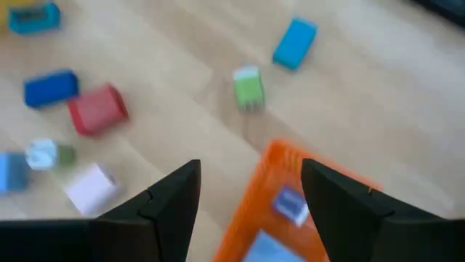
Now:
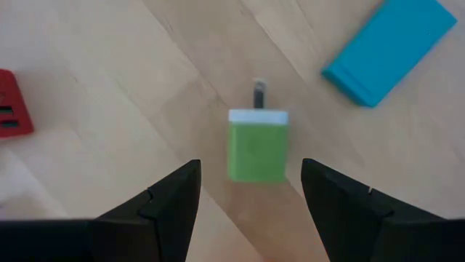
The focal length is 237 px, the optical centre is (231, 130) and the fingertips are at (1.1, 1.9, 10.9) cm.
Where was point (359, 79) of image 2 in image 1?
[287, 56]
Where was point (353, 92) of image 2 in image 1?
[286, 61]
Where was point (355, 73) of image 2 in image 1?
[285, 54]
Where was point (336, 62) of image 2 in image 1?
[277, 51]
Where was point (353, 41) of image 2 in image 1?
[281, 42]
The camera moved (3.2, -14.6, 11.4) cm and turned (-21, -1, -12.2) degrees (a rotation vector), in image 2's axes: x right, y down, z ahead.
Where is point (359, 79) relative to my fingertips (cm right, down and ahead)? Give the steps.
In image 1: (287, 56)
Lens distortion: small
Corrected for the turn = (287, 56) rotated by (21, 1, 12.2) degrees = (331, -39)
Shift in y = -39 - 79 = -118 px
Pixels from centre = -39 - 130 = -169 px
Depth = (focal length * move down - pixels from centre * move ahead) / shift = (237 * (-14.6) - (-169) * 11.4) / (-118) = (-3460.2 - (-1926.6)) / (-118) = -1533.6 / (-118) = 13.0 cm
Right of the camera = (x - centre x) * depth / focal length = (359 - 231) * 13.0 / 237 = 7.0 cm
Down from the camera = (y - centre y) * depth / focal length = (79 - 130) * 13.0 / 237 = -2.8 cm
Offset = (right, down, depth) - fingertips = (7.0, -2.8, 13.0) - (1.1, 1.9, 10.9) = (5.9, -4.7, 2.1) cm
Is that point where the fingertips would close? no
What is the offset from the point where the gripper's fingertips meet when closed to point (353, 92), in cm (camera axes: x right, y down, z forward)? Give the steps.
In image 1: (286, 61)
Lens distortion: small
Corrected for the turn = (286, 61) rotated by (21, 1, 12.2) degrees = (328, -32)
Shift in y = -32 - 92 = -124 px
Pixels from centre = -32 - 130 = -162 px
Depth = (focal length * move down - pixels from centre * move ahead) / shift = (237 * (-14.6) - (-162) * 11.4) / (-124) = (-3460.2 - (-1846.8)) / (-124) = -1613.4 / (-124) = 13.0 cm
Right of the camera = (x - centre x) * depth / focal length = (353 - 231) * 13.0 / 237 = 6.7 cm
Down from the camera = (y - centre y) * depth / focal length = (92 - 130) * 13.0 / 237 = -2.1 cm
Offset = (right, down, depth) - fingertips = (6.7, -2.1, 13.0) - (1.1, 1.9, 10.9) = (5.6, -4.0, 2.1) cm
Is that point where the fingertips would close? no
